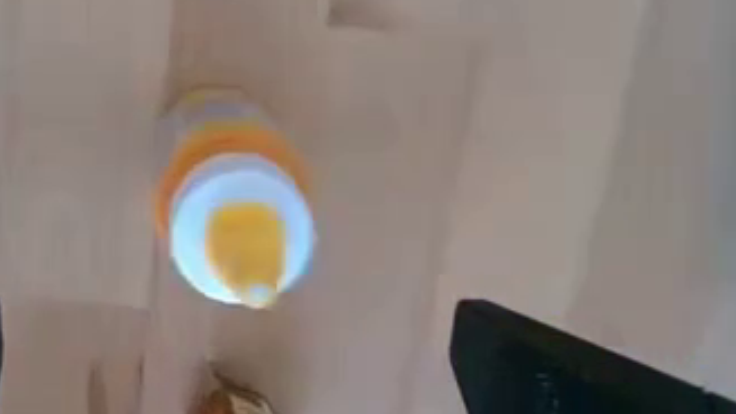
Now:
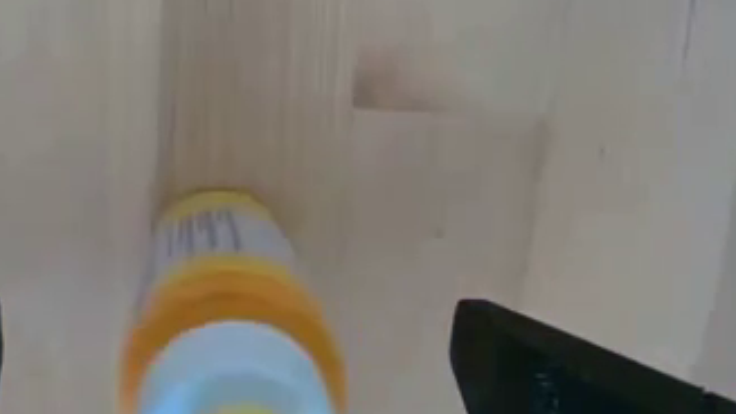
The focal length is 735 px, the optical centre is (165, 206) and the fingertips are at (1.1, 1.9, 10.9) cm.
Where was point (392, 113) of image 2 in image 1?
[357, 30]
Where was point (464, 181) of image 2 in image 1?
[413, 88]
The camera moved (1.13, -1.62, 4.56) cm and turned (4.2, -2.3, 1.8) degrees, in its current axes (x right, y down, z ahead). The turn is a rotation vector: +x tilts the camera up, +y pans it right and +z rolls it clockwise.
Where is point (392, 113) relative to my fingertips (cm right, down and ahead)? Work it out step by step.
Match in image 1: (357, 30)
Lens distortion: small
Corrected for the turn = (357, 30) rotated by (-4.2, 2.3, -1.8) degrees = (381, 78)
Parallax in y = 78 - 113 = -35 px
Pixels from centre = 78 - 206 = -128 px
Depth = (focal length · move down - pixels from centre · move ahead) / parallax = (735 · (-1.62) - (-128) · 4.56) / (-35) = (-1190.7 - (-583.68)) / (-35) = -607.02 / (-35) = 17.3 cm
Right of the camera = (x - centre x) · depth / focal length = (392 - 165) · 17.3 / 735 = 5.3 cm
Down from the camera = (y - centre y) · depth / focal length = (113 - 206) · 17.3 / 735 = -2.2 cm
From the fingertips = (right, down, depth) - fingertips = (5.3, -2.2, 17.3) - (1.1, 1.9, 10.9) = (4.2, -4.1, 6.4) cm
Would closing now pinch that exact spot? no
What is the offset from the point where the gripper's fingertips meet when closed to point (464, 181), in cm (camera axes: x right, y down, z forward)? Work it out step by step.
Match in image 1: (413, 88)
Lens distortion: small
Corrected for the turn = (413, 88) rotated by (-4.2, 2.3, -1.8) degrees = (441, 133)
Parallax in y = 133 - 181 = -48 px
Pixels from centre = 133 - 206 = -73 px
Depth = (focal length · move down - pixels from centre · move ahead) / parallax = (735 · (-1.62) - (-73) · 4.56) / (-48) = (-1190.7 - (-332.88)) / (-48) = -857.82 / (-48) = 17.9 cm
Right of the camera = (x - centre x) · depth / focal length = (464 - 165) · 17.9 / 735 = 7.3 cm
Down from the camera = (y - centre y) · depth / focal length = (181 - 206) · 17.9 / 735 = -0.6 cm
From the fingertips = (right, down, depth) - fingertips = (7.3, -0.6, 17.9) - (1.1, 1.9, 10.9) = (6.2, -2.5, 7.0) cm
Would closing now pinch that exact spot? no
